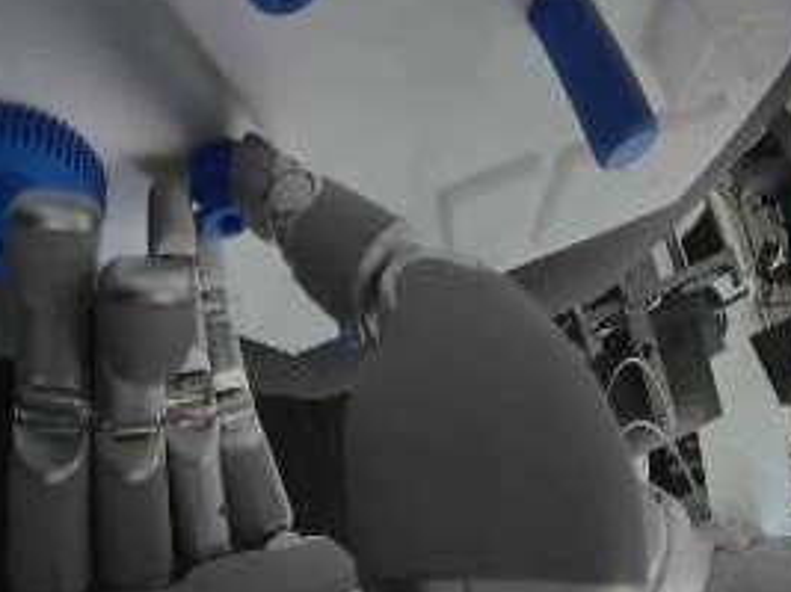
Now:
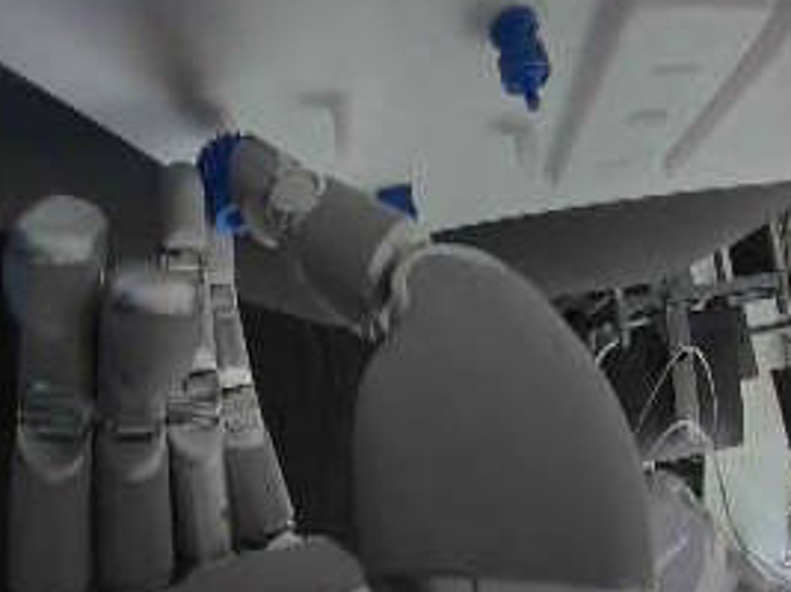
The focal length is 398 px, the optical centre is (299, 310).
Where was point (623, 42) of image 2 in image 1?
[456, 218]
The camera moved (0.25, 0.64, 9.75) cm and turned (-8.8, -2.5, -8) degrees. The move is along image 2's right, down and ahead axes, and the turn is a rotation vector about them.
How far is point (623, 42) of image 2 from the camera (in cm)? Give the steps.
In image 1: (456, 218)
Lens distortion: too large to triangulate
Estimated depth ≈ 7.9 cm
